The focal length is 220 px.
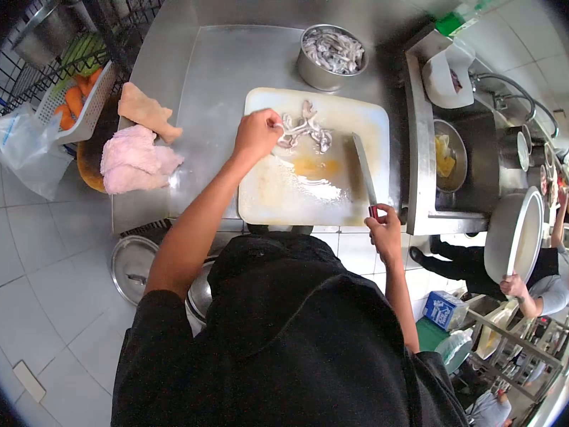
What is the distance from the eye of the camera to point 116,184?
0.826 feet

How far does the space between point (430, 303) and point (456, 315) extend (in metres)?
0.299

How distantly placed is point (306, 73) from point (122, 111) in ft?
1.557

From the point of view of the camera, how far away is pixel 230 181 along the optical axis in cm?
33.5

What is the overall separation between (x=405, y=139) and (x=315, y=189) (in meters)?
0.353

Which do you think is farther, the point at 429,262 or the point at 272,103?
the point at 429,262

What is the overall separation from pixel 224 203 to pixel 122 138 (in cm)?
20.4

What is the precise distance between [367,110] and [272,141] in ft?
1.091

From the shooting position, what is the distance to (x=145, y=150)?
0.277 meters

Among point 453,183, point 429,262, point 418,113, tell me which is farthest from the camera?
point 429,262

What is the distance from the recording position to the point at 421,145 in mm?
486

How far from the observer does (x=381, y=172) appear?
550mm

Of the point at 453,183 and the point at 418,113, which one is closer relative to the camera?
the point at 418,113

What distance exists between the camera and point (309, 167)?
0.525 metres

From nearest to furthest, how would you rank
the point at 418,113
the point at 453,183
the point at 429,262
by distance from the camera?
the point at 418,113
the point at 453,183
the point at 429,262

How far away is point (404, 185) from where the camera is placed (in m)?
0.581

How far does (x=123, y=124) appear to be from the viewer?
0.254 meters

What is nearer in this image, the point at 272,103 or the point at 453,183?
the point at 272,103

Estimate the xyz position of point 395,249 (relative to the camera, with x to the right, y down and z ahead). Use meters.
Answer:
(0.230, 0.074, 0.406)

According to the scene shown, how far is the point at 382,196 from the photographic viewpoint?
0.553 meters

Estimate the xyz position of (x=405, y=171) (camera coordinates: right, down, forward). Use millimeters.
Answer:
(371, -130, 587)

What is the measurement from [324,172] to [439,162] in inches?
25.24

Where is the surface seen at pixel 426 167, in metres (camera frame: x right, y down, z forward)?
(0.390, -0.128, 0.500)
